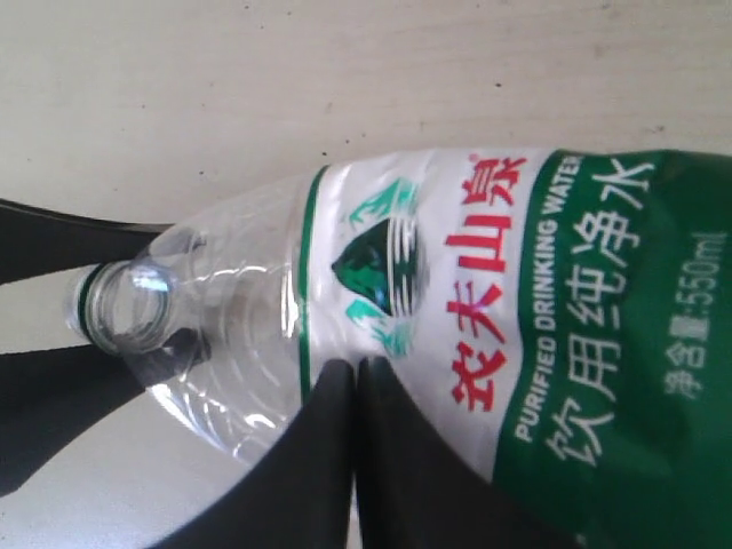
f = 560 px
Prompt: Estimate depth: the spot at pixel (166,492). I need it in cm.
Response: 20.4 centimeters

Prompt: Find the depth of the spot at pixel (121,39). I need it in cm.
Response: 23.1 centimeters

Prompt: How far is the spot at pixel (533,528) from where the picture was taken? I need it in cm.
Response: 6.3 centimeters

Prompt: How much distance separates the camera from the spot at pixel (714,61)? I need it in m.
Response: 0.114 meters

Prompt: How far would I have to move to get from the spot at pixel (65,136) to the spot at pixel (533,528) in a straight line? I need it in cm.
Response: 25.7 centimeters

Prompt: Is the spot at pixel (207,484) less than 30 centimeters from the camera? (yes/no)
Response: yes

